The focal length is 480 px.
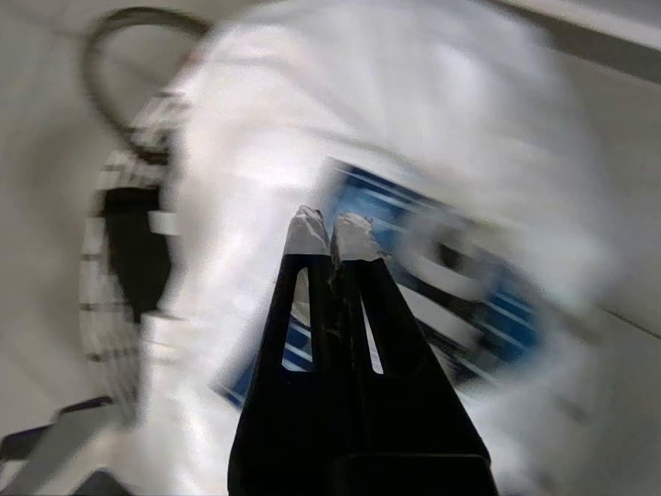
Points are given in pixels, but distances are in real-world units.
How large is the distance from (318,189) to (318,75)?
58 mm

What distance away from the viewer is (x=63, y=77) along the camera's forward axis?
862mm

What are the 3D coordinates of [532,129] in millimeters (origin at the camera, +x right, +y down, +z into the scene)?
(99, -59, 245)

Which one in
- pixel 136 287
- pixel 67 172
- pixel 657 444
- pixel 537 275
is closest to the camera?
pixel 537 275

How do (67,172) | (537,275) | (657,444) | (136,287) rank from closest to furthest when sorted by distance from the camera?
1. (537,275)
2. (136,287)
3. (657,444)
4. (67,172)

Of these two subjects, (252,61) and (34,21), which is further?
(34,21)

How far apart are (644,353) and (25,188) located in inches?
41.07

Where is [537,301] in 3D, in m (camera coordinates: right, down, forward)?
(0.099, 0.025, 0.240)

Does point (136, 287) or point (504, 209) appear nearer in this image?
point (504, 209)

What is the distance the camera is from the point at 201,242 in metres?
0.274

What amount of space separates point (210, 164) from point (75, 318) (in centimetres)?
74.1

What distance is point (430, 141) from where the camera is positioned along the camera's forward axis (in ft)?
0.797

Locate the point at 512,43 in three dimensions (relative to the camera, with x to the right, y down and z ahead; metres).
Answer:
(0.102, -0.116, 0.277)

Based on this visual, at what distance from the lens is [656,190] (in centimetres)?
54.0

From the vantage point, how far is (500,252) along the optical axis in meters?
0.238

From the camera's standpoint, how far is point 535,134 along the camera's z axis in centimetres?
24.4

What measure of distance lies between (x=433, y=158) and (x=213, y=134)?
0.120 meters

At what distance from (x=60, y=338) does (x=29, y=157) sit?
14.39 inches

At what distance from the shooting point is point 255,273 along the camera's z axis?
25.6 centimetres

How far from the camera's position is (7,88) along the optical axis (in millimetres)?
919

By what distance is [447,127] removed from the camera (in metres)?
0.244
